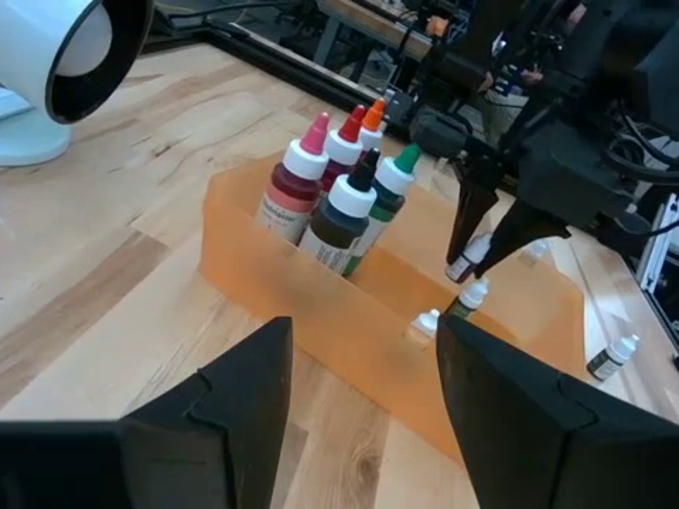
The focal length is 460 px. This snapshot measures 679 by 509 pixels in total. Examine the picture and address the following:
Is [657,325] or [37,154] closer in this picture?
[37,154]

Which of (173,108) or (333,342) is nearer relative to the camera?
(333,342)

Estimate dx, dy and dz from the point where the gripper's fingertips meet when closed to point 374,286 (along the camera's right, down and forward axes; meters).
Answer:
(0.023, 0.008, 0.295)

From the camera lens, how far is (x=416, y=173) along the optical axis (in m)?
0.668

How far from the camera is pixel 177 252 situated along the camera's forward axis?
1.091ft

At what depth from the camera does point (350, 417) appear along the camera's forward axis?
0.283 meters

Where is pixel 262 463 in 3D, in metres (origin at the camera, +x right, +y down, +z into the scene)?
(-0.013, 0.036, 0.078)

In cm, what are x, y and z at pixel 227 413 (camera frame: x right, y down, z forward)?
(-1.5, 2.2, 6.2)

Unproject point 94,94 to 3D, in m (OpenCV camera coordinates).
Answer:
(-0.187, -0.122, 0.342)

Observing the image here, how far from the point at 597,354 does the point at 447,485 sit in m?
0.275

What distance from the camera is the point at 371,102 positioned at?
79.7 cm

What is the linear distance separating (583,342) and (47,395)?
1.058ft

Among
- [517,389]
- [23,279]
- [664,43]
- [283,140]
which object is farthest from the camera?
[283,140]

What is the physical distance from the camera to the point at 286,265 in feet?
0.934

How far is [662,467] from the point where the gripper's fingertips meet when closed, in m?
0.070

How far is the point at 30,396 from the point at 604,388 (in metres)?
0.448

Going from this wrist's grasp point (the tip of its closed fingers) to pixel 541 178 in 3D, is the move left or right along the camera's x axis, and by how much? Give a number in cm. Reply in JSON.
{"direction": "right", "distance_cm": 11.5}

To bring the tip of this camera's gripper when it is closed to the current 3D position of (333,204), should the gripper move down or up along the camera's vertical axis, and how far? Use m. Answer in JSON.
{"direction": "up", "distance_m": 0.052}

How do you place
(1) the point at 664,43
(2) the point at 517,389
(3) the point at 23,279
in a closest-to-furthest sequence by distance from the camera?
1. (2) the point at 517,389
2. (1) the point at 664,43
3. (3) the point at 23,279

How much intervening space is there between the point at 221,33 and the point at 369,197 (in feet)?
2.070

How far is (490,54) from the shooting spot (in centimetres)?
60.9

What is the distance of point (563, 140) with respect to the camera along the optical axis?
284mm

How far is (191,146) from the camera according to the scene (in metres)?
0.464

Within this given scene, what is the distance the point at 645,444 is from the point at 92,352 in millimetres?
260

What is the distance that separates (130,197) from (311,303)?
0.182 m

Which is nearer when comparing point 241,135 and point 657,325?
point 241,135

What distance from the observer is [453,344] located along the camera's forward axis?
0.093 meters
